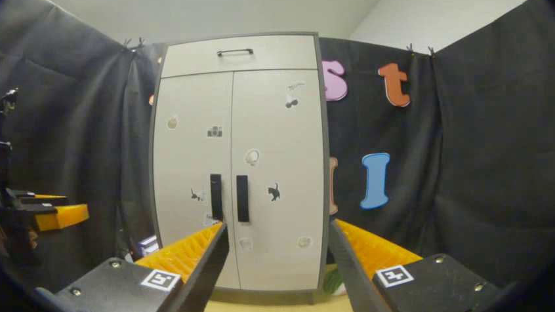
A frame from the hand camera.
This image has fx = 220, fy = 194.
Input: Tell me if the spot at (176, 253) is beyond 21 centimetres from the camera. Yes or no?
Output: No
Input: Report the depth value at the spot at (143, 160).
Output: 80.2 centimetres
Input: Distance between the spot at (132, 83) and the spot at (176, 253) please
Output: 109.5 centimetres
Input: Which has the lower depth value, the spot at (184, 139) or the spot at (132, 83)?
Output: The spot at (184, 139)
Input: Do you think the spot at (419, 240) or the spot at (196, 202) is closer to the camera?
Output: The spot at (196, 202)
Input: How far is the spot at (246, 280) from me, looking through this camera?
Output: 56.8 centimetres
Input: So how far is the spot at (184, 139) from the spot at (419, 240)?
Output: 145.0 centimetres
